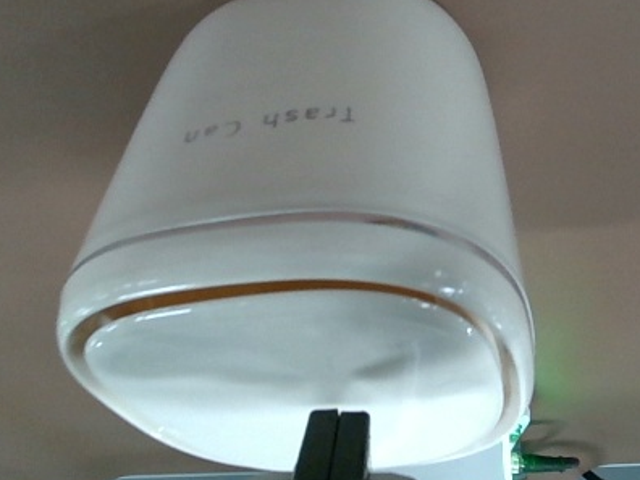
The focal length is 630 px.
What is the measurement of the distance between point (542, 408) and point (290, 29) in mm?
420

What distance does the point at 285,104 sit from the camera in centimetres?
17.6

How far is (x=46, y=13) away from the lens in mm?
251

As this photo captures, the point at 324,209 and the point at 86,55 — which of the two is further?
the point at 86,55

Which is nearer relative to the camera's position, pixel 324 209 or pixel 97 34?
pixel 324 209

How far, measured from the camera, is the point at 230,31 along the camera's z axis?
0.218 m

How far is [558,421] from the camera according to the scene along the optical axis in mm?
530

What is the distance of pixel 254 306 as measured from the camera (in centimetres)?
14.9

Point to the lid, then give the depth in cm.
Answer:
[296, 367], 17.1 cm

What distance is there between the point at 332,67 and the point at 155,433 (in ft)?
0.435

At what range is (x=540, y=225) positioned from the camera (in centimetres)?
32.6

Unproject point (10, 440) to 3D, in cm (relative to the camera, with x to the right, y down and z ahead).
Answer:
(-30.1, 19.6, 64.8)

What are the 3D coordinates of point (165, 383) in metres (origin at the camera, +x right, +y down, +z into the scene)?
(-0.043, 0.041, 0.183)

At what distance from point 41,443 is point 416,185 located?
0.619 m

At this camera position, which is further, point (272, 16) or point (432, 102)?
point (272, 16)

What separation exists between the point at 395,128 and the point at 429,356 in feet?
0.201

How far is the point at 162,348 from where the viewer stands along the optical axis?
167 mm

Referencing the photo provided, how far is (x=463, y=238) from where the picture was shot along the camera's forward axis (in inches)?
5.92
